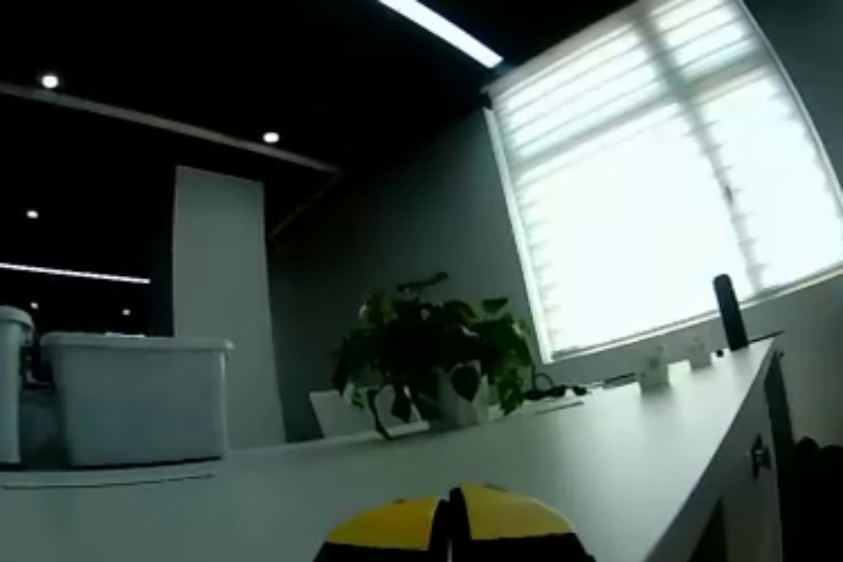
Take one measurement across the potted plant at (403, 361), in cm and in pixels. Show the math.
Actual size ≈ 40.7 cm
Edges: (333, 381), (524, 329)
Size in the image = sqrt((524 - 333)^2 + (381 - 329)^2) = 198 px
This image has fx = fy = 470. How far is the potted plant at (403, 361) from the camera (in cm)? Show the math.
Depth = focal length * actual size / size in the image = 470 * 40.7 / 198 = 96.6 cm
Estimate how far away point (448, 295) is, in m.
3.04
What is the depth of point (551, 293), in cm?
261.6
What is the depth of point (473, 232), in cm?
298.2
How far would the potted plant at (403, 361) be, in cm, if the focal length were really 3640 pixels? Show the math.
Depth = focal length * actual size / size in the image = 3640 * 40.7 / 198 = 748.2 cm
